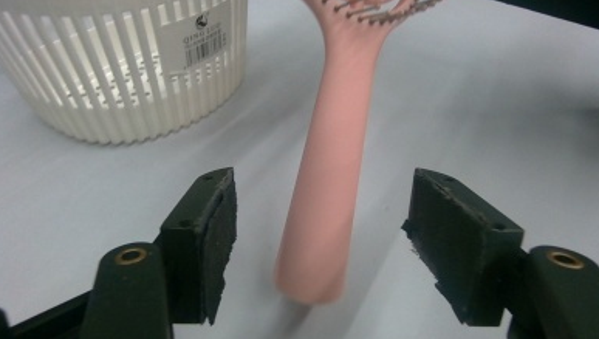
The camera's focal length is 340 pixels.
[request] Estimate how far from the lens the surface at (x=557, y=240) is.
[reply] Measured from the camera, the surface at (x=557, y=240) is 199 mm away.
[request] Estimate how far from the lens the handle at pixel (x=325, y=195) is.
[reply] Measured from the camera, the handle at pixel (x=325, y=195) is 128 mm away.
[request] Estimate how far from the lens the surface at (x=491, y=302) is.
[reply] Measured from the camera, the surface at (x=491, y=302) is 73 mm away.
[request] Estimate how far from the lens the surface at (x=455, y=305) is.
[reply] Measured from the camera, the surface at (x=455, y=305) is 79 mm away.
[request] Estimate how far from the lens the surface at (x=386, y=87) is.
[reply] Measured from the camera, the surface at (x=386, y=87) is 283 mm away.
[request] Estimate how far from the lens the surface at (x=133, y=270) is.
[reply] Measured from the camera, the surface at (x=133, y=270) is 61 mm away.
